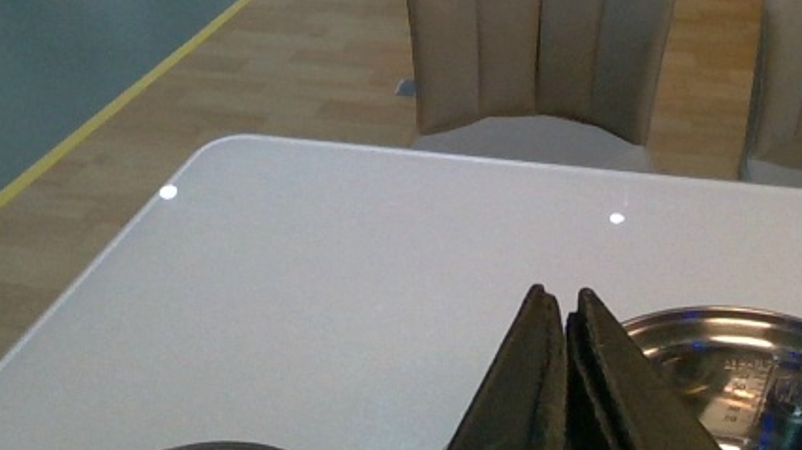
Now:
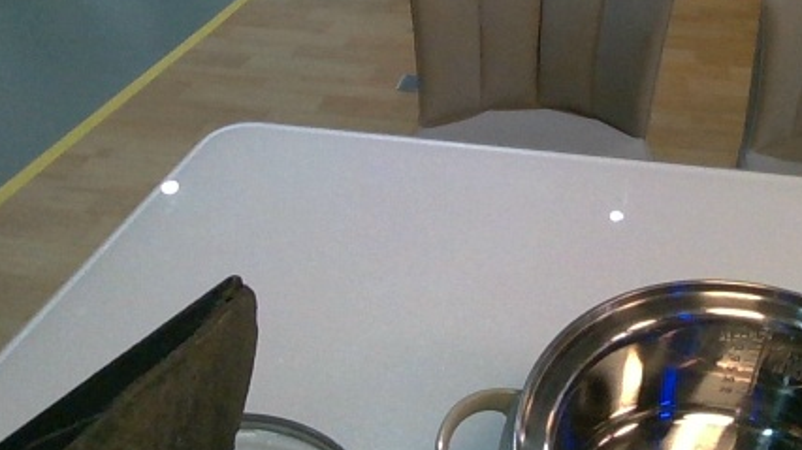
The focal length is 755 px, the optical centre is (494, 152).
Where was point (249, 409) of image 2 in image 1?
[238, 438]
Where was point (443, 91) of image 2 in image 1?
[441, 98]
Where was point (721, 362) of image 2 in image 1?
[726, 390]
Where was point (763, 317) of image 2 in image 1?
[771, 345]
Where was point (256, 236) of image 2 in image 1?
[250, 252]
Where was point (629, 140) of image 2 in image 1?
[629, 147]
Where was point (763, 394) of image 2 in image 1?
[771, 424]
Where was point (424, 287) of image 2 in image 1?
[421, 305]
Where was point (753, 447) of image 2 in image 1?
out of view
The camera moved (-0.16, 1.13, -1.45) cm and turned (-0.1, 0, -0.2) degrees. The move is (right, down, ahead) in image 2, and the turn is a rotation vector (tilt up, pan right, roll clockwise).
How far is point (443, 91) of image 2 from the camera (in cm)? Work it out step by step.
In image 1: (441, 98)
Lens distortion: small
Corrected for the turn = (441, 98) rotated by (0.1, 0, 0.2) degrees = (441, 96)
Parallax in y = 96 − 91 = 5 px, too small to triangulate
Depth ≈ 138.4 cm
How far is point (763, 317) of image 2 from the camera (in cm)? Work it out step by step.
In image 1: (771, 345)
Lens distortion: small
Corrected for the turn = (771, 345) rotated by (0.1, 0, 0.2) degrees = (770, 345)
Parallax in y = 345 − 317 = 28 px
Pixels from centre = 345 − 152 = 193 px
Depth = (focal length × move down − pixels from centre × move ahead) / parallax = (755 × 1.13 − 193 × (-1.45)) / 28 = (853.15 − (-279.85)) / 28 = 1133 / 28 = 40.5 cm
